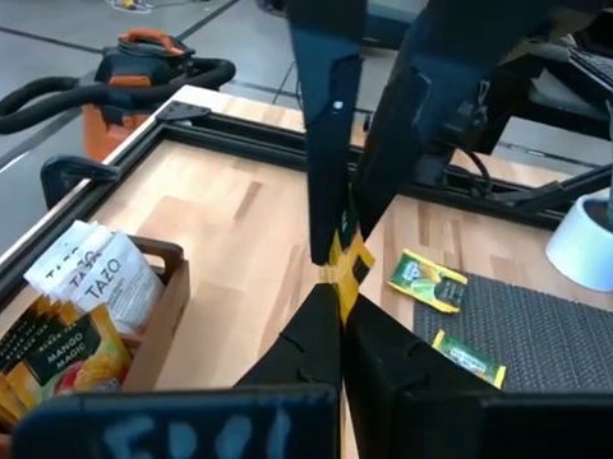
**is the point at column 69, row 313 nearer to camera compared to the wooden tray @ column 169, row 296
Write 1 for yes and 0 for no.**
1

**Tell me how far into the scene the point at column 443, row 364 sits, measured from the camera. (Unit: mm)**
About 67 millimetres.

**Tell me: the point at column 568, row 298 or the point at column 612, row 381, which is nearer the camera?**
The point at column 612, row 381.

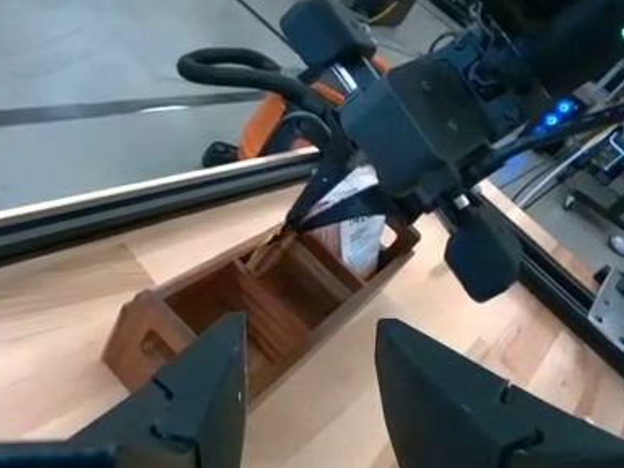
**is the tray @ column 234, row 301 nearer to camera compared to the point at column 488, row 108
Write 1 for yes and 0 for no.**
0

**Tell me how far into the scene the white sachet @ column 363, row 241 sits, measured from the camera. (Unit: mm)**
About 400 millimetres.

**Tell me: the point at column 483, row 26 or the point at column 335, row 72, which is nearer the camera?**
The point at column 483, row 26.

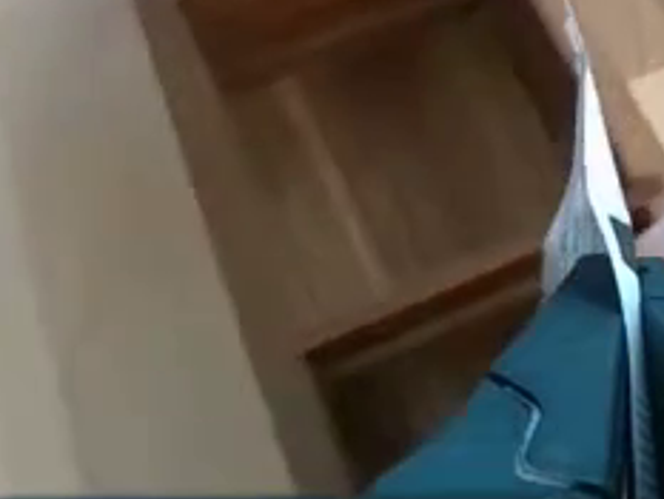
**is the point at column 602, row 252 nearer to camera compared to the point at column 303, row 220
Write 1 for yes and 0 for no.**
1

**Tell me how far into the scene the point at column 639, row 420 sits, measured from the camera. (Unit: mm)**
About 89 millimetres.

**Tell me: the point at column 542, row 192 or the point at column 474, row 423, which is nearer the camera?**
The point at column 474, row 423.

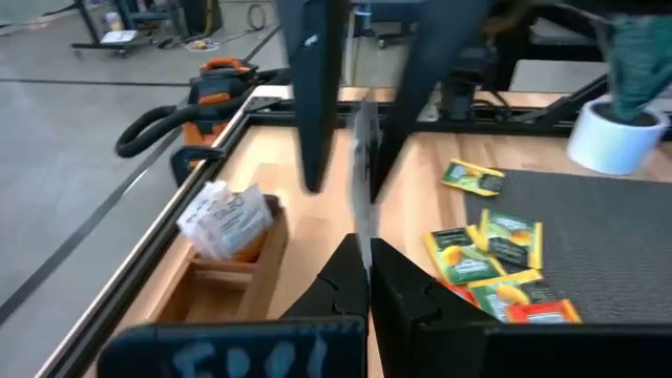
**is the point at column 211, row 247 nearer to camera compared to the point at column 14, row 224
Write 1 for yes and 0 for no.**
1

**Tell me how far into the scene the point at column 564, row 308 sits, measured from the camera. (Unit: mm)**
About 309 millimetres.

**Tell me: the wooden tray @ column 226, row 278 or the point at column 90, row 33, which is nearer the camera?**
The wooden tray @ column 226, row 278.

